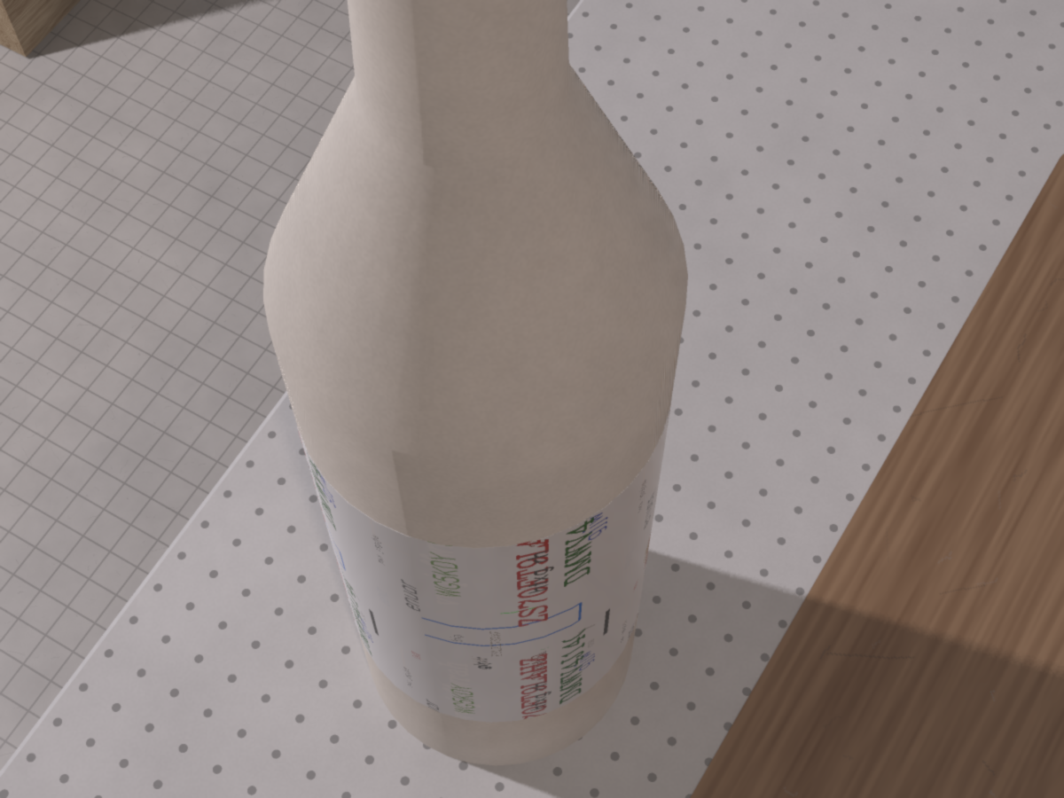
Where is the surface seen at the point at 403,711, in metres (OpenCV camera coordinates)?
(-0.034, 0.083, 0.407)

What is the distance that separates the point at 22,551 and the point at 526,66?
1.180m

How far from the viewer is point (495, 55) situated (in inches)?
8.04

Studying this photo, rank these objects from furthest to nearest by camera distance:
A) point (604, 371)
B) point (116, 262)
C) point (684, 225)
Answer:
point (116, 262), point (684, 225), point (604, 371)

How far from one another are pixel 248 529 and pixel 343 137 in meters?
0.239

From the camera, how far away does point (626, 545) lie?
0.323 meters

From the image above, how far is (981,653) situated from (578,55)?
247 mm

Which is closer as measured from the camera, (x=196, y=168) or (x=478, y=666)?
(x=478, y=666)

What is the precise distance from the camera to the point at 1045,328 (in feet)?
1.594

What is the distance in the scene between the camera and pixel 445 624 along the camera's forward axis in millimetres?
327

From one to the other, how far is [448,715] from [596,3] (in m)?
0.281

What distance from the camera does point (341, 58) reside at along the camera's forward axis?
1.553 m

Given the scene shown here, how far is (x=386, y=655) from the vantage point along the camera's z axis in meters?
0.371

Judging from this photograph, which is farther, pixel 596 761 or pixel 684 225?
pixel 684 225

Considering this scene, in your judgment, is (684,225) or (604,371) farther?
(684,225)

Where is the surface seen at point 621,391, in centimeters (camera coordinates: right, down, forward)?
(1.5, -0.1, 25.9)

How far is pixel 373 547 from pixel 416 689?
0.084m

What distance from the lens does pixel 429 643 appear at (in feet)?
1.118

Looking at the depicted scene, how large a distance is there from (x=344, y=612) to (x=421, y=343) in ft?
0.701

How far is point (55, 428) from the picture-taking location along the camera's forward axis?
135.1 centimetres

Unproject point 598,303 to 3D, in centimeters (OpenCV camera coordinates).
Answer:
(1.1, -1.5, 24.7)

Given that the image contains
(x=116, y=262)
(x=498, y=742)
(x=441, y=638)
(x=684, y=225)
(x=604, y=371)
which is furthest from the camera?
(x=116, y=262)

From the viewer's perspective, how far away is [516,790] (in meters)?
0.417
